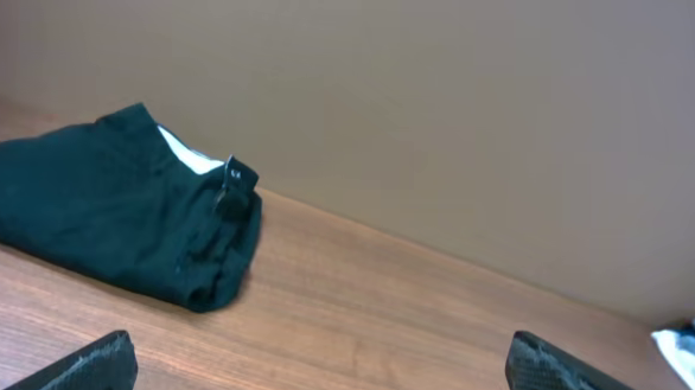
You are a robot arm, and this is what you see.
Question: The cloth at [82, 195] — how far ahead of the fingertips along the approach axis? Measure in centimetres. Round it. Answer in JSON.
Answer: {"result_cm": 27}

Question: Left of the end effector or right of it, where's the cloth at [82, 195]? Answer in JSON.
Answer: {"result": "left"}

